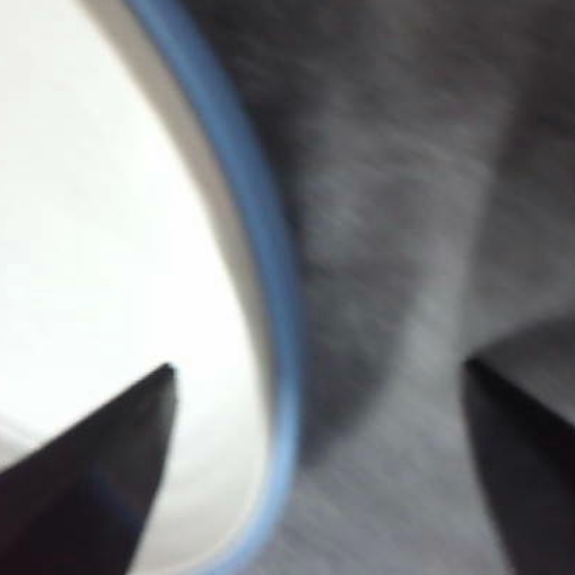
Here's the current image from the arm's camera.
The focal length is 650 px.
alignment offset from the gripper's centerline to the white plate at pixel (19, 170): 6.6 cm to the left, 3.2 cm up
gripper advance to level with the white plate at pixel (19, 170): 3.4 cm
